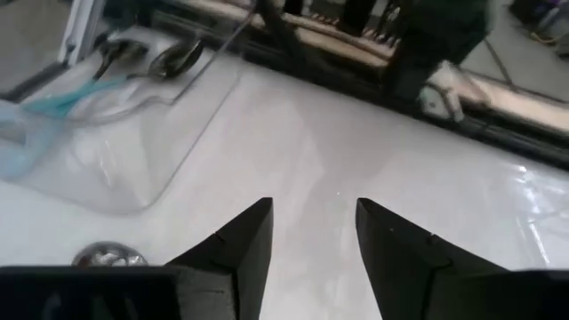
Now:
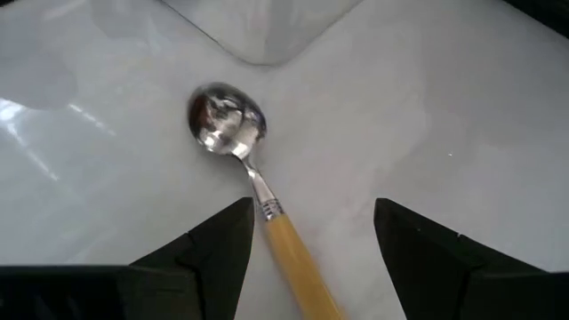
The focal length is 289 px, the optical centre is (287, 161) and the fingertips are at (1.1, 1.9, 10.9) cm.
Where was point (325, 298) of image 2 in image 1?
out of view
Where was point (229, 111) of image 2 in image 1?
[114, 261]
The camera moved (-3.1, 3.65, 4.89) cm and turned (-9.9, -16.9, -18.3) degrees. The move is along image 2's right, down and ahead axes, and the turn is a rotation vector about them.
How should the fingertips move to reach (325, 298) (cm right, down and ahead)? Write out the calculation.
Match in image 1: out of view, so can't triangulate
Depth ≈ 13.9 cm
Right of the camera = (x - centre x) · depth / focal length = (325 - 287) · 13.9 / 289 = 1.8 cm
Down from the camera = (y - centre y) · depth / focal length = (298 - 161) · 13.9 / 289 = 6.6 cm
Offset = (right, down, depth) - fingertips = (1.8, 6.6, 13.9) - (1.1, 1.9, 10.9) = (0.7, 4.7, 3.0) cm
If I closed now, would that point be between the fingertips? no
